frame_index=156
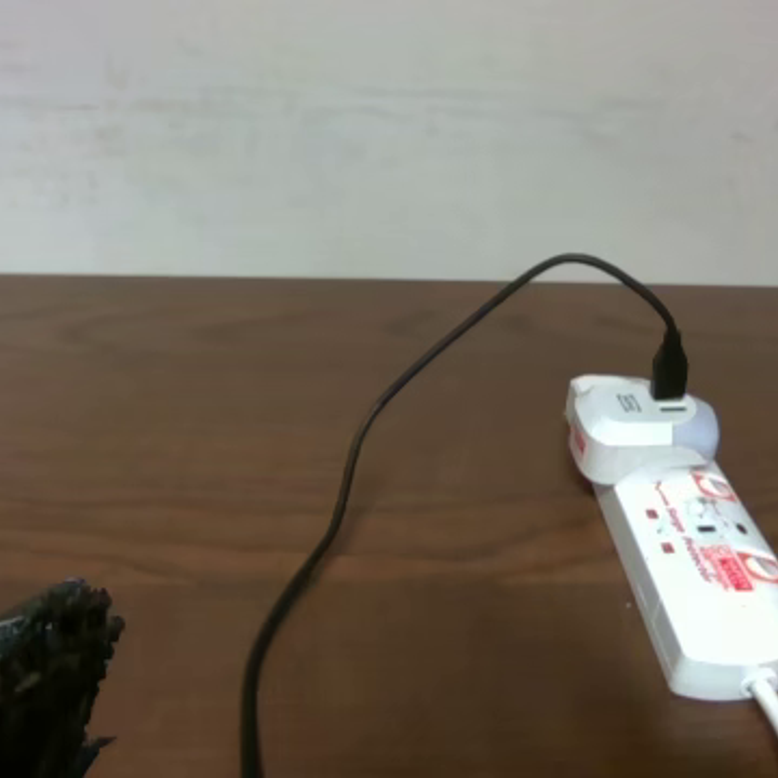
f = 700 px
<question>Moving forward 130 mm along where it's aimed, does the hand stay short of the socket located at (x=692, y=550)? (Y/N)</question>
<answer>Y.</answer>
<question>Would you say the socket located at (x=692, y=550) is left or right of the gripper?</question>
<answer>Right.</answer>
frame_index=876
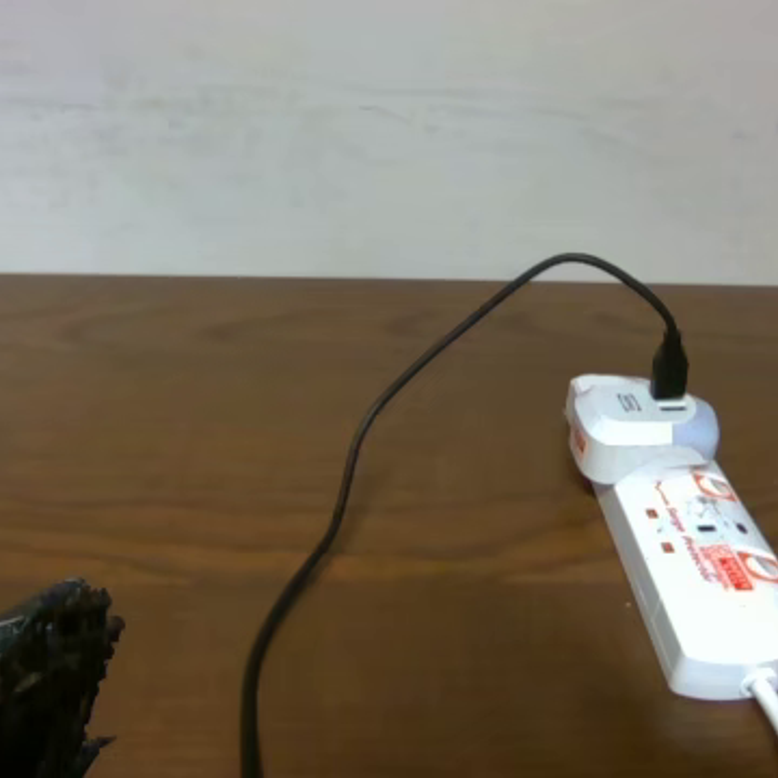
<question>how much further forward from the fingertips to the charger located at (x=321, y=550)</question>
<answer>Approximately 194 mm.</answer>
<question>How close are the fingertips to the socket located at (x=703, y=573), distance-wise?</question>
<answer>Approximately 231 mm.</answer>
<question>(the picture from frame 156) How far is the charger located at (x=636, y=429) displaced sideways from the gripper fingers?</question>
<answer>Right: 92 mm.</answer>
